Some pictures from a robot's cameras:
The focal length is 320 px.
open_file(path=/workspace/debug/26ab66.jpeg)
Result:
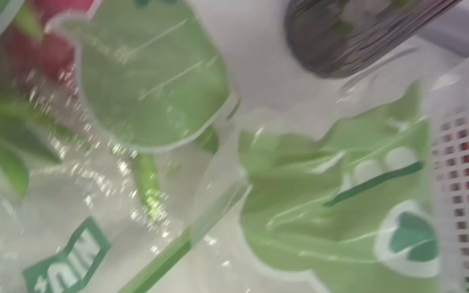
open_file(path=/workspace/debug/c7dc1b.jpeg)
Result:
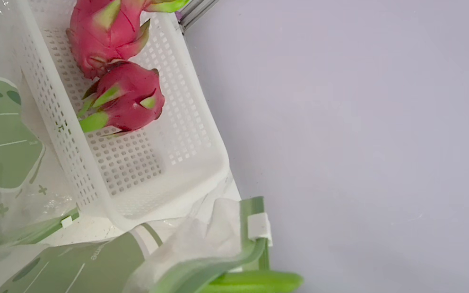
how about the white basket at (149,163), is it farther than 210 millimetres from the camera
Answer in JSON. {"result": true}
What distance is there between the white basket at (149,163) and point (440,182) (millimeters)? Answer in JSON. {"result_mm": 486}
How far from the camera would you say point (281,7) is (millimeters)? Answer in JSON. {"result_mm": 728}
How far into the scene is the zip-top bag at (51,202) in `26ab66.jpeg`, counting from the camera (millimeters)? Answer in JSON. {"result_mm": 202}
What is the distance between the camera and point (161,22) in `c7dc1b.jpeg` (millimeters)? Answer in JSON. {"result_mm": 520}
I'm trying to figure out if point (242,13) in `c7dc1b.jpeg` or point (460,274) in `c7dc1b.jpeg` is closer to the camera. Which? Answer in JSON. {"result": "point (460,274) in `c7dc1b.jpeg`"}
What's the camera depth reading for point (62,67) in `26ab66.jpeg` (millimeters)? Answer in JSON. {"result_mm": 158}
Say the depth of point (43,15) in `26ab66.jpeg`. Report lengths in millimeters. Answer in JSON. {"result_mm": 145}
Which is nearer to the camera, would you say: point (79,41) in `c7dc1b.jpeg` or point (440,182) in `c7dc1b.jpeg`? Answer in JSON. {"result": "point (79,41) in `c7dc1b.jpeg`"}
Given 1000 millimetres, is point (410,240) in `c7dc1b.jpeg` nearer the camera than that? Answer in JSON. {"result": true}
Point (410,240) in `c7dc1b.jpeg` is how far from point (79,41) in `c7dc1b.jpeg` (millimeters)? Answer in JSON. {"result_mm": 644}
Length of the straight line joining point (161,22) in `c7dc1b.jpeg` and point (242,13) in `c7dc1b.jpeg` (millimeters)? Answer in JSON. {"result_mm": 295}
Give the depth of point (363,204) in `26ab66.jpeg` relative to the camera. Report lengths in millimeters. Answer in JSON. {"result_mm": 224}
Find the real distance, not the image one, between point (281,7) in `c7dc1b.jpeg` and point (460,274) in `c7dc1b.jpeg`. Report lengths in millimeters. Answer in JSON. {"result_mm": 556}
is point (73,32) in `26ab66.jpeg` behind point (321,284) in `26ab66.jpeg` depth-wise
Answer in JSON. {"result": false}
